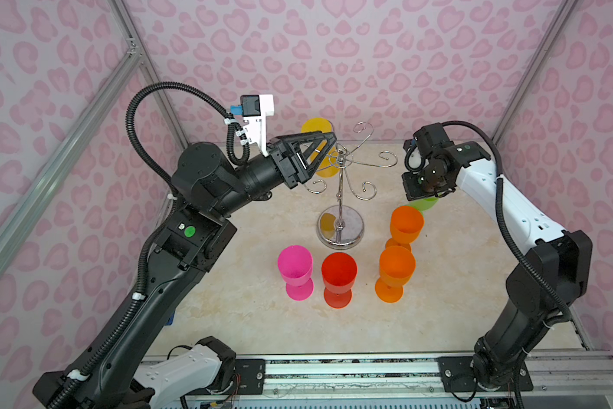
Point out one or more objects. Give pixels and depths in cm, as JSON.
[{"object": "pink plastic wine glass", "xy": [296, 264], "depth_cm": 79.3}, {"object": "red plastic wine glass", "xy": [339, 270], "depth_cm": 76.1}, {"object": "aluminium base rail", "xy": [594, 384], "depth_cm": 73.6}]
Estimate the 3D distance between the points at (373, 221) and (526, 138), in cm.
59.4
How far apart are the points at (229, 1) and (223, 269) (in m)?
0.740
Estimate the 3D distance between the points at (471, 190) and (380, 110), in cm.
63.5
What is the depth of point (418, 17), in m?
0.918
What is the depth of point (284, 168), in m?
0.460
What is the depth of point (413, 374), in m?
0.763
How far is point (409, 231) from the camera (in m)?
0.815
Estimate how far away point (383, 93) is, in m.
1.103
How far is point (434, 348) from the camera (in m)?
0.794
